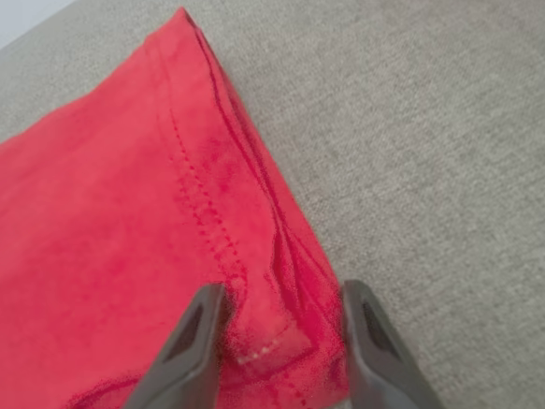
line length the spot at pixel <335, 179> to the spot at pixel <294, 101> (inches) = 1.4
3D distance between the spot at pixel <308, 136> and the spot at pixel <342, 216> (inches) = 1.2
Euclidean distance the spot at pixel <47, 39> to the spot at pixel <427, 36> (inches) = 9.1
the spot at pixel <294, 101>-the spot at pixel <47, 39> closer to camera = spot at pixel <294, 101>
